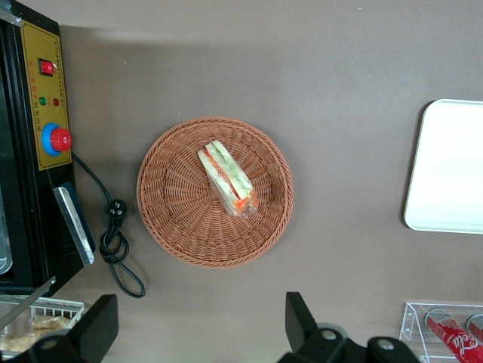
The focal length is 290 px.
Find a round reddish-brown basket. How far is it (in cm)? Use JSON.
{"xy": [167, 212], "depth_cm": 59.4}
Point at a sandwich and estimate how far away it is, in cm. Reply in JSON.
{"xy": [228, 178], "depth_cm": 49.6}
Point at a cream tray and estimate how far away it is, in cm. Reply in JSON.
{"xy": [445, 167], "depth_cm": 58.9}
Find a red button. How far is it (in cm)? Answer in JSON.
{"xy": [61, 139], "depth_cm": 52.6}
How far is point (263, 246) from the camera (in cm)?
57.1
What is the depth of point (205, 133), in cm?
55.1
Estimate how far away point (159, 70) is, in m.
0.555
